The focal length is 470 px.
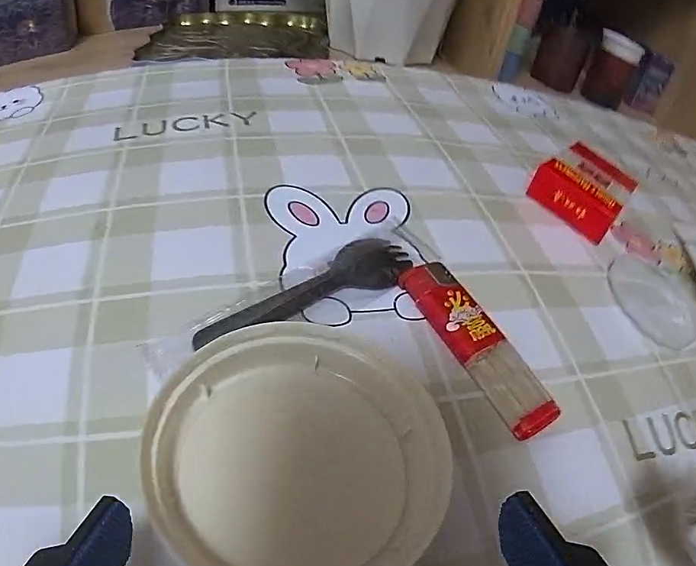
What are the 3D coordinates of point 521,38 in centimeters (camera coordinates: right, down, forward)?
(21.3, -30.6, 49.3)

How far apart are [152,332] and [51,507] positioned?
74 mm

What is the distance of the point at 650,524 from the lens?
139 mm

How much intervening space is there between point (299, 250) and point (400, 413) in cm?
8.7

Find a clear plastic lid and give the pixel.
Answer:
(652,308)

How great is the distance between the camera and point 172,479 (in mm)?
127

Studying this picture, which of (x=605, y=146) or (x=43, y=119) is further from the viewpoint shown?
(x=605, y=146)

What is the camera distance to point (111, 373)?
0.488ft

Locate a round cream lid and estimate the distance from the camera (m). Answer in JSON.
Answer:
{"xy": [297, 460], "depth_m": 0.139}

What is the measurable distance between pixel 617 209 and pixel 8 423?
323 millimetres

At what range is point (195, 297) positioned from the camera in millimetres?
179

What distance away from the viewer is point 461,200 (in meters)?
0.258

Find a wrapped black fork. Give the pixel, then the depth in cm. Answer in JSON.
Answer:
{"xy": [316, 292], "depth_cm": 19.0}

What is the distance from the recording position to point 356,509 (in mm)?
131

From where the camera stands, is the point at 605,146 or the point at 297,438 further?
the point at 605,146

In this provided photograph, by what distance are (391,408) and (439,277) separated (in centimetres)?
6.2

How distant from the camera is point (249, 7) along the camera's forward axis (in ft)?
1.939

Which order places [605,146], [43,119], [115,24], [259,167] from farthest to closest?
[115,24], [605,146], [43,119], [259,167]

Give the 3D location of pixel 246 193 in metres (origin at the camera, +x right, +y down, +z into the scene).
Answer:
(-0.050, -0.046, 0.230)

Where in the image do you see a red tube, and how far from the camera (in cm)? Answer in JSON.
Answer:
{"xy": [484, 346], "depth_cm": 17.3}

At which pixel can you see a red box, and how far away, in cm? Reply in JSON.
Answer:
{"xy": [583, 193], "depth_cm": 25.3}

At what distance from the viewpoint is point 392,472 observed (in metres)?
0.142
